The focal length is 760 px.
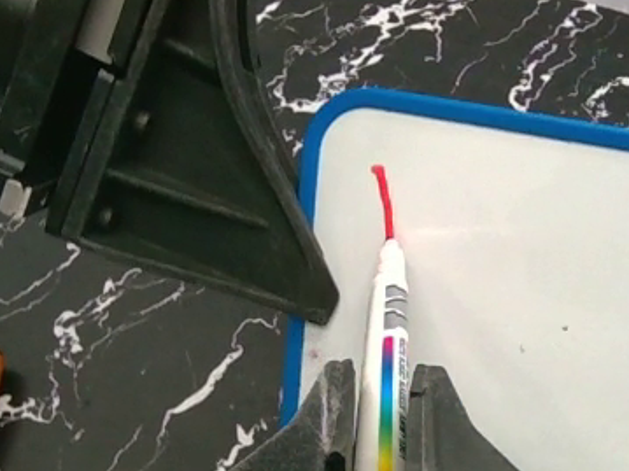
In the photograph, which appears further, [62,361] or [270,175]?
[62,361]

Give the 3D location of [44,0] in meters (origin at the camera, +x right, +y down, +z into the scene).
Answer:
(-0.064, -0.056, 0.198)

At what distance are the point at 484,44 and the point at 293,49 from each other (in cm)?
14.3

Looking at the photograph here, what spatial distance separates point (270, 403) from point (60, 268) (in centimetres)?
16.8

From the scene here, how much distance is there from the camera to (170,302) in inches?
17.40

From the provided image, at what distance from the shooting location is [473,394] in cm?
22.7

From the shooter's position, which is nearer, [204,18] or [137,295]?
[204,18]

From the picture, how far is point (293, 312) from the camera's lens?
238mm

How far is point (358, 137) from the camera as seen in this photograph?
224 mm

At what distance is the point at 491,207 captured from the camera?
21.4 centimetres

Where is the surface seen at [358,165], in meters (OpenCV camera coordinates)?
(0.014, -0.020, 0.226)

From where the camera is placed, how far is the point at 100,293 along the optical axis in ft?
1.493

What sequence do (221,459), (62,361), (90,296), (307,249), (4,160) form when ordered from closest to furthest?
(4,160), (307,249), (221,459), (62,361), (90,296)

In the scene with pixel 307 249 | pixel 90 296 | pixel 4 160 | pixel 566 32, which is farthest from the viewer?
pixel 566 32

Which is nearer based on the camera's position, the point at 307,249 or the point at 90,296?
the point at 307,249

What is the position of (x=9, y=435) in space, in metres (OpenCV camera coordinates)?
(-0.152, 0.101, 0.401)

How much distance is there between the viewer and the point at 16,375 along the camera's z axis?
426 mm

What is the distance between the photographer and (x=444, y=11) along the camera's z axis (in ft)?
1.971

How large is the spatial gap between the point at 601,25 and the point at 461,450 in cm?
54.1

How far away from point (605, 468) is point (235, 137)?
14.7 cm

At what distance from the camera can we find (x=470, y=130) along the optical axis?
213mm

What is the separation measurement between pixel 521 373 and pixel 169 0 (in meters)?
0.141

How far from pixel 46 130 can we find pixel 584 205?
0.143 m
